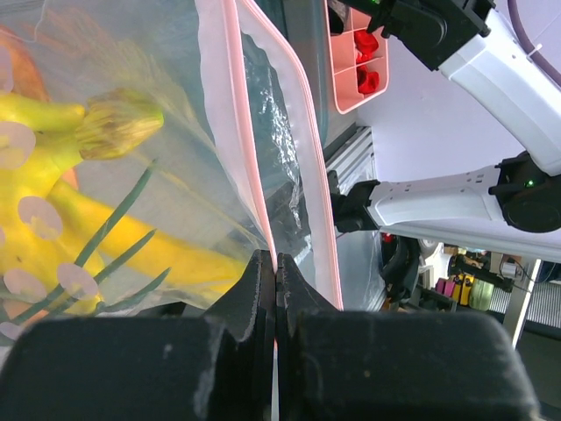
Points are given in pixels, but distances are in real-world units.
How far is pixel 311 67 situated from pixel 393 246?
2.183 ft

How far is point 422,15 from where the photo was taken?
1.007ft

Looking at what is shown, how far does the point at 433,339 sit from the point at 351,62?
2.193 ft

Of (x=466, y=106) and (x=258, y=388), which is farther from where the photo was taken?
(x=466, y=106)

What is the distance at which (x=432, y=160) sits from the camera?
0.83m

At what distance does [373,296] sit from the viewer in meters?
1.07

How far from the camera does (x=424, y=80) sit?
0.73m

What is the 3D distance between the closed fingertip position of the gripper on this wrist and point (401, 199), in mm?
434

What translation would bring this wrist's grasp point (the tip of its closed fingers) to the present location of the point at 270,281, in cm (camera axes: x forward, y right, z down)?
(-4.4, 0.0, 0.3)

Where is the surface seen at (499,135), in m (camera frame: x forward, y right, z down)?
(0.705, 0.451, -0.159)

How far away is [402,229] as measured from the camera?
2.947 feet

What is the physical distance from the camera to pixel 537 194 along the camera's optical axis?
0.39 m

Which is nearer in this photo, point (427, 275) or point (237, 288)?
point (237, 288)

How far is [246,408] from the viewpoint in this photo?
62mm

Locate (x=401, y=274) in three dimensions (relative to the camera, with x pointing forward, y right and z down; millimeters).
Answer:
(1073, 374, 195)

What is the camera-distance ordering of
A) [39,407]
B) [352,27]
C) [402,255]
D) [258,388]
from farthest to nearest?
[402,255], [352,27], [258,388], [39,407]

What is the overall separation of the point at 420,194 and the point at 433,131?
34.6 cm

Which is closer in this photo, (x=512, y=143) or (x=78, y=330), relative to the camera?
(x=78, y=330)

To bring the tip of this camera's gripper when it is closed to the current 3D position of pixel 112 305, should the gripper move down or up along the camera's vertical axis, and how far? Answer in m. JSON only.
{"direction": "down", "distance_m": 0.030}

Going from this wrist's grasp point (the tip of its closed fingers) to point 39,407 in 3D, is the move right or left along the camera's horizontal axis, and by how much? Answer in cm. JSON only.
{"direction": "left", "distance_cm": 1.7}

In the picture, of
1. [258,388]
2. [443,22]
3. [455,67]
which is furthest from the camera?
[455,67]

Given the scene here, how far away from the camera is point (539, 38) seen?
0.58m

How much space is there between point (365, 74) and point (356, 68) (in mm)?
23

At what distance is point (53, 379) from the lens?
3.0 centimetres

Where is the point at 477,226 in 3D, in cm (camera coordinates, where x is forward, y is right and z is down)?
(75.8, 43.5, 3.2)

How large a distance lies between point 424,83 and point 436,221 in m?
0.32

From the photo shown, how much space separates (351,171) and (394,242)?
0.33 m
